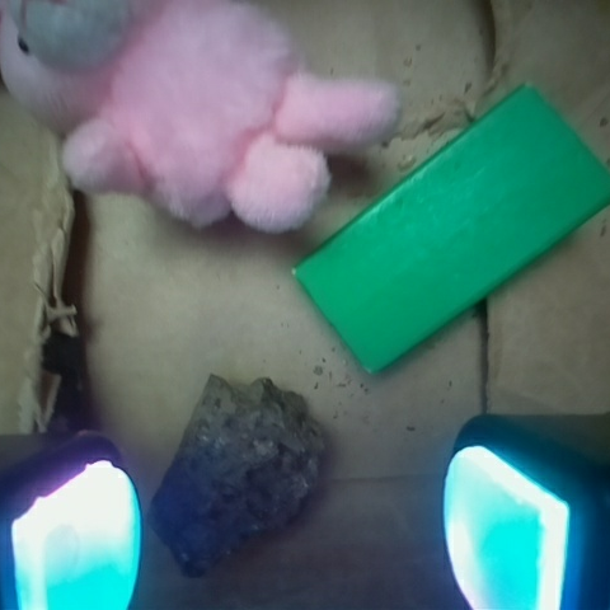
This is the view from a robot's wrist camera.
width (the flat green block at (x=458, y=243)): 2.8 centimeters.
